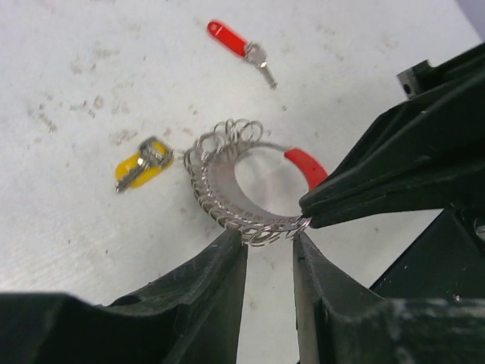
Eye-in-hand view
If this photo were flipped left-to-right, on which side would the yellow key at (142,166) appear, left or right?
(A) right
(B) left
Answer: (A)
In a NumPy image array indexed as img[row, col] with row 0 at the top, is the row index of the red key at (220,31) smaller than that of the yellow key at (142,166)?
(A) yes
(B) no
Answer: (A)
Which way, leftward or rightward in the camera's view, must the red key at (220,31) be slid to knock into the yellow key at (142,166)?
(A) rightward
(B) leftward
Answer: (B)
